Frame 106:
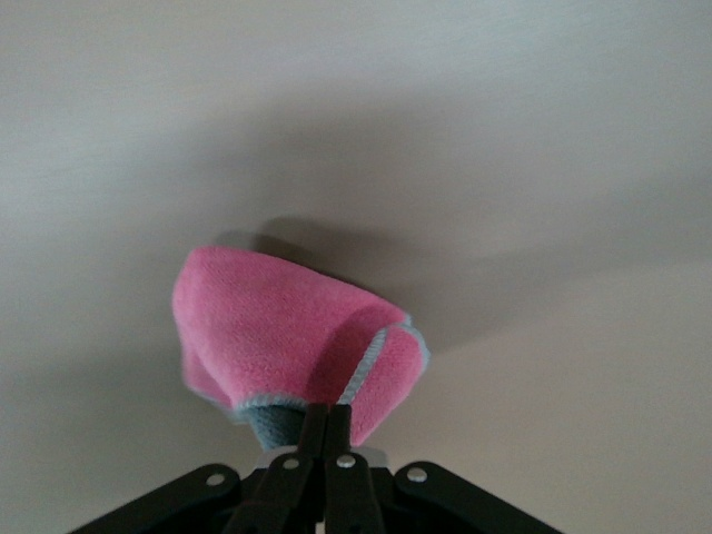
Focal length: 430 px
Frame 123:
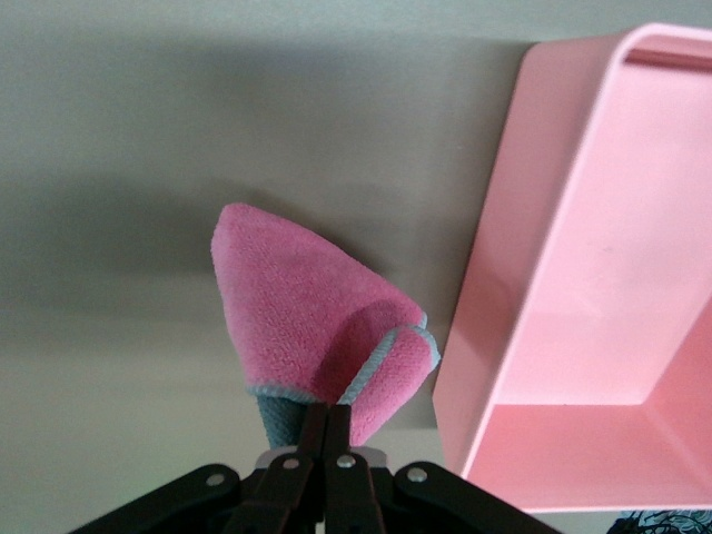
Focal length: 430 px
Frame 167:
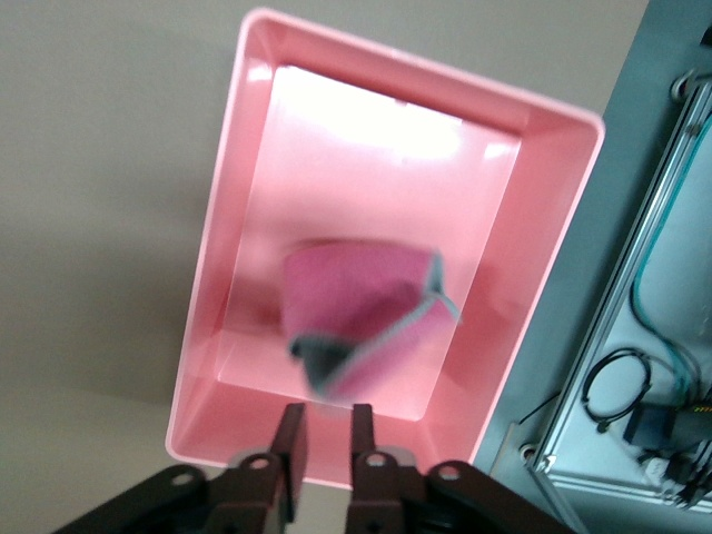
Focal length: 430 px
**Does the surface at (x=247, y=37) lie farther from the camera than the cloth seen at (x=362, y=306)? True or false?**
False

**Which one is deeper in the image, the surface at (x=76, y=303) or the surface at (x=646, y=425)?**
When the surface at (x=646, y=425) and the surface at (x=76, y=303) are compared by camera distance, the farther is the surface at (x=646, y=425).

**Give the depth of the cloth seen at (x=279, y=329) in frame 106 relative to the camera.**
The distance from the camera to the cloth seen at (x=279, y=329) in frame 106 is 198 mm.

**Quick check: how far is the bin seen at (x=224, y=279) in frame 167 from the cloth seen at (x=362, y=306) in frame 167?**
A string stretched from the bin seen at (x=224, y=279) in frame 167 to the cloth seen at (x=362, y=306) in frame 167 would measure 119 mm.

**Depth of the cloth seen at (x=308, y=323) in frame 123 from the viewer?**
The scene depth at the cloth seen at (x=308, y=323) in frame 123 is 205 mm.

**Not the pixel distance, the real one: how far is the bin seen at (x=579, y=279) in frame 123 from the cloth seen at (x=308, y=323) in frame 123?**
distance from the bin seen at (x=579, y=279) in frame 123 to the cloth seen at (x=308, y=323) in frame 123 is roughly 243 mm

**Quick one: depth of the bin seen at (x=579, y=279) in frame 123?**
The distance from the camera to the bin seen at (x=579, y=279) in frame 123 is 342 mm.

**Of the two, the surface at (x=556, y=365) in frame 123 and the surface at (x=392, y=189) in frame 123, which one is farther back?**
In terms of distance to the camera, between the surface at (x=556, y=365) in frame 123 and the surface at (x=392, y=189) in frame 123 the larger belongs to the surface at (x=556, y=365) in frame 123.

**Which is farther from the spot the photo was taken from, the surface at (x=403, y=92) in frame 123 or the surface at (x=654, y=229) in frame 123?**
Between the surface at (x=403, y=92) in frame 123 and the surface at (x=654, y=229) in frame 123, the greater distance from the camera belongs to the surface at (x=654, y=229) in frame 123.

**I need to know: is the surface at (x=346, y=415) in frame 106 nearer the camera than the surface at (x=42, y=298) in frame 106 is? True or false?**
True

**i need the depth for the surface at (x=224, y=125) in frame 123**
Along the camera's viewing axis, the surface at (x=224, y=125) in frame 123 is 262 mm out.

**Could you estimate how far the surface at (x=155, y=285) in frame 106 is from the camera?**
Along the camera's viewing axis, the surface at (x=155, y=285) in frame 106 is 278 mm out.

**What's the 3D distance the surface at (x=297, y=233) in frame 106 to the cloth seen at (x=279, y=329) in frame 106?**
The real-world distance between the surface at (x=297, y=233) in frame 106 and the cloth seen at (x=279, y=329) in frame 106 is approximately 75 mm.

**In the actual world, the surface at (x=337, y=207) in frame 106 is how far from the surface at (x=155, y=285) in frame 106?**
The distance separating the surface at (x=337, y=207) in frame 106 and the surface at (x=155, y=285) in frame 106 is roughly 132 mm.

